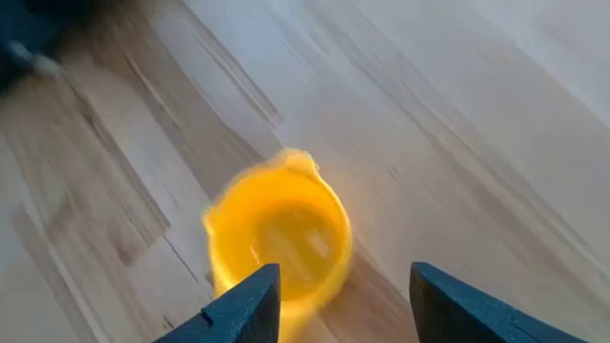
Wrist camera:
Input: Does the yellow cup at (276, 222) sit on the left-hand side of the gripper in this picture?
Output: Yes.
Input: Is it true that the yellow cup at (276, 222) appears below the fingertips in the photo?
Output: No.
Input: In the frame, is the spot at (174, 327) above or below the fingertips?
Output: The spot at (174, 327) appears below the fingertips in the frame.
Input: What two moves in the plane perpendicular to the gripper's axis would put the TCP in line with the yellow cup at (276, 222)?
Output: You'd move 3.3 cm to the left and 2.8 cm down.
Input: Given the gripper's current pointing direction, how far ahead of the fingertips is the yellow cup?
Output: The yellow cup: 11.2 cm.
